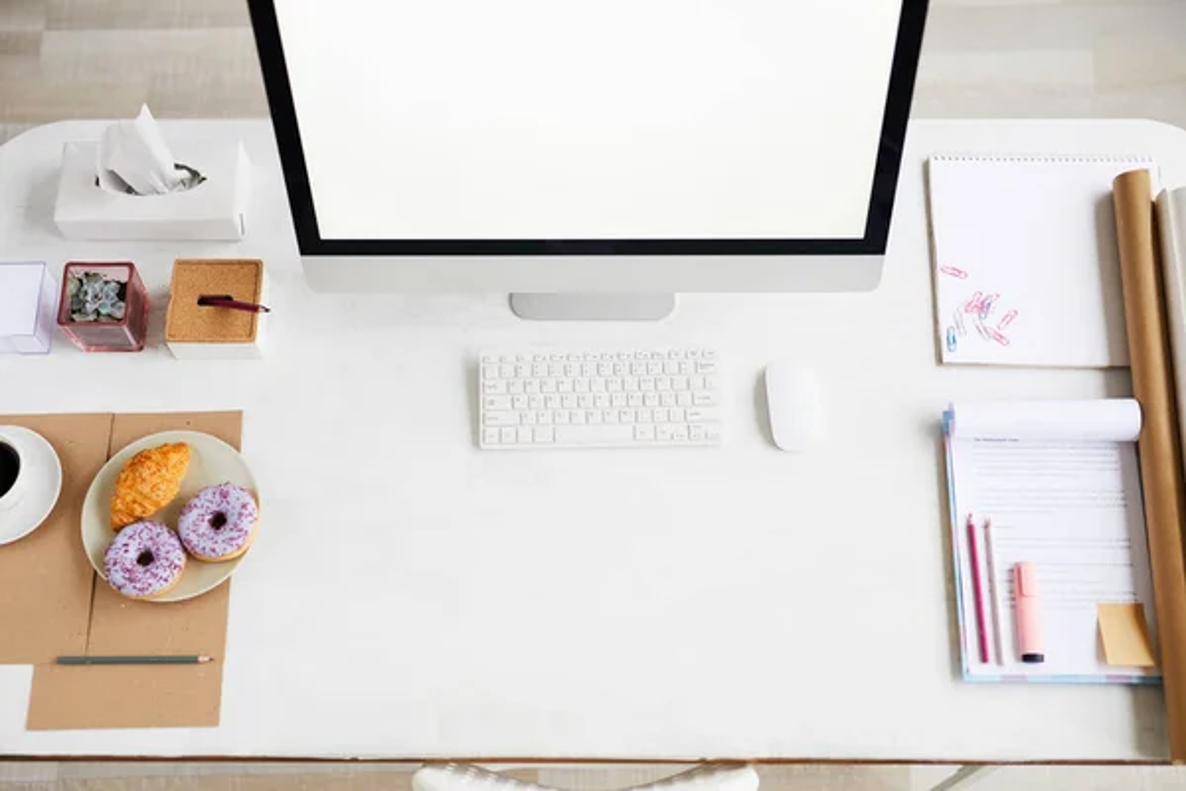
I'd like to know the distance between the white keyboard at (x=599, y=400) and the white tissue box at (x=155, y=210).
Around 1.9 ft
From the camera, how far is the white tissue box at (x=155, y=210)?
Around 6.6 ft
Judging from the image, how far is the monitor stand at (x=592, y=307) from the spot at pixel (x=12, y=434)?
Around 2.2 ft
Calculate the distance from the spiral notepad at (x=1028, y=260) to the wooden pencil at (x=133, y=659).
Around 3.8 ft
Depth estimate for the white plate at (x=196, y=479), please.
Around 6.3 ft
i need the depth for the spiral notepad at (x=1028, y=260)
Around 6.7 ft
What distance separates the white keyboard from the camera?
Around 6.4 ft
